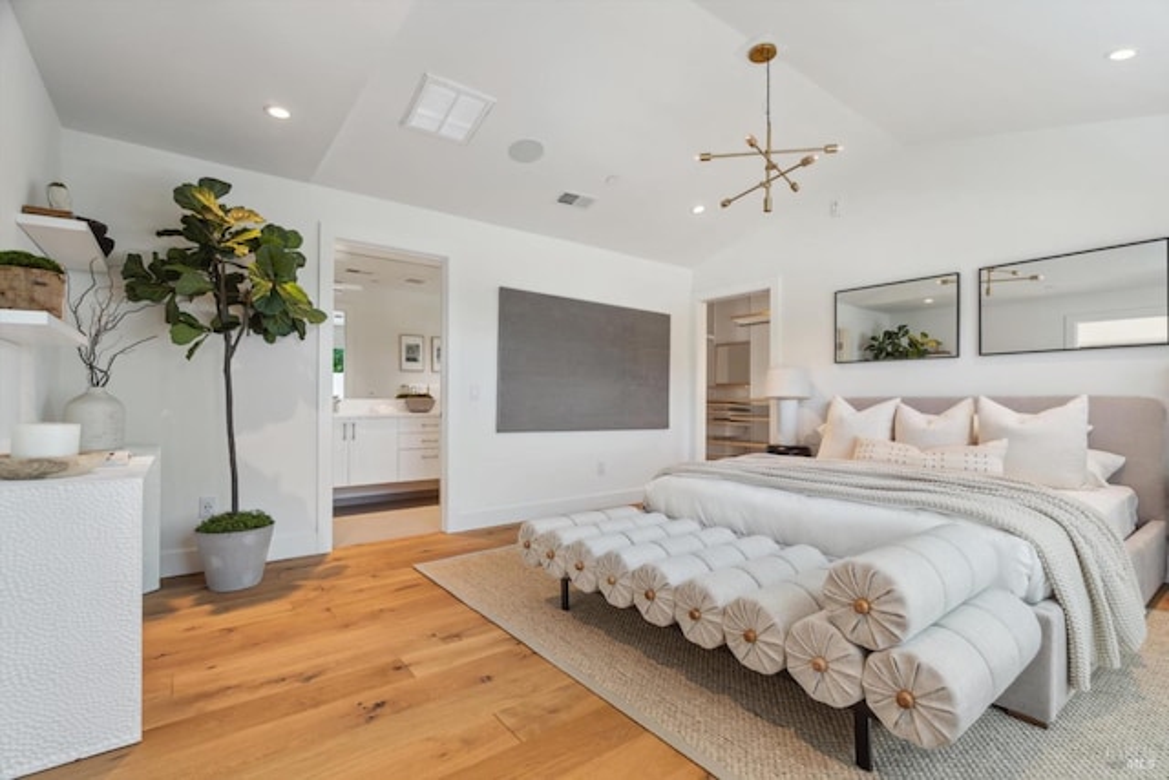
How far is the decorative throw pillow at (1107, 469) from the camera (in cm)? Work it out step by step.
Edge pixels: (1086, 461), (1125, 461)
Real size ≈ 21.5 cm
Apparent size = 1125 - 1086 = 39 px
Focal length ≈ 530 px
Depth = focal length · real size / apparent size = 530 · 21.5 / 39 = 292.2 cm
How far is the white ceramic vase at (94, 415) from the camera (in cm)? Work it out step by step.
Edge pixels: (94, 387), (94, 452)
Real size ≈ 31.2 cm
Apparent size = 452 - 387 = 65 px
Depth = focal length · real size / apparent size = 530 · 31.2 / 65 = 254.4 cm
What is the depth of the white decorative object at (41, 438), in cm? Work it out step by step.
Edge pixels: (11, 440), (80, 440)
Real size ≈ 20.7 cm
Apparent size = 80 - 11 = 69 px
Depth = focal length · real size / apparent size = 530 · 20.7 / 69 = 159.0 cm
